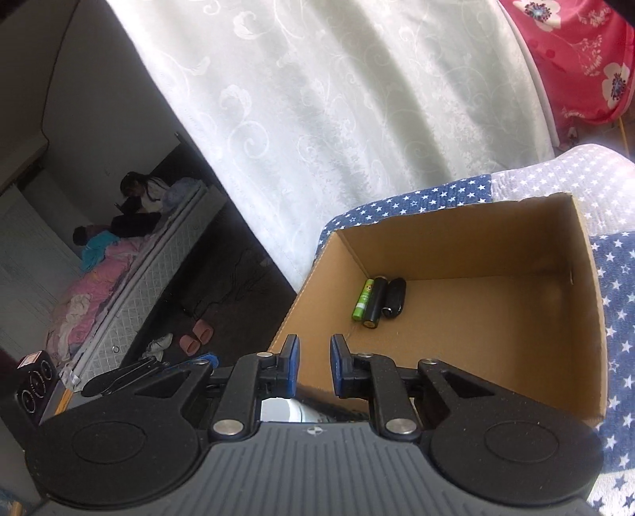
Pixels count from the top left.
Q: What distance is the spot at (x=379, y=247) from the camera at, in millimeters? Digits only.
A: 378
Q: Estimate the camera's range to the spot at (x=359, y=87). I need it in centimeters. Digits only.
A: 74.3
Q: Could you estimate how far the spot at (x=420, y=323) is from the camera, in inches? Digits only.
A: 13.5
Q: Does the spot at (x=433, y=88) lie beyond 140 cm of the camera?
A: no
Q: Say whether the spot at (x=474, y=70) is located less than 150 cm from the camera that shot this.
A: yes
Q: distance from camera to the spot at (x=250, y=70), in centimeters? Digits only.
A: 44.0
